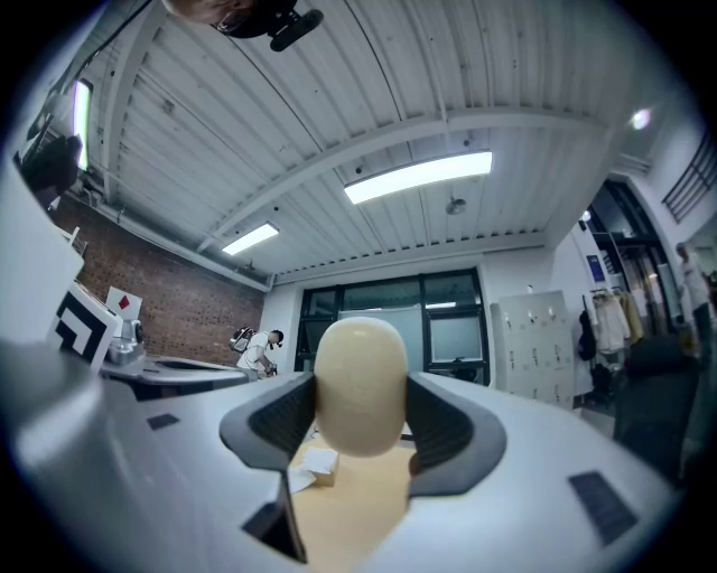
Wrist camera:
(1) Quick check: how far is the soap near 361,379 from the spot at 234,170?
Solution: 2.19 m or so.
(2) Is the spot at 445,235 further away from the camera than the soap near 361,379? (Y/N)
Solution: Y
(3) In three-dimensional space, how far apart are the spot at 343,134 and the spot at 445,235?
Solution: About 1.87 m.
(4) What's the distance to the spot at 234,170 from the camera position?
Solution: 1.28 m from the camera.
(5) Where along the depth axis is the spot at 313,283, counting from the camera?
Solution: Maybe 3.48 m.
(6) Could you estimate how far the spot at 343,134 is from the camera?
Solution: Around 1.08 m.
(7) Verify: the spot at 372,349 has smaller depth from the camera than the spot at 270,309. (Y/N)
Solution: Y
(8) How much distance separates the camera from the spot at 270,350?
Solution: Roughly 3.21 m.
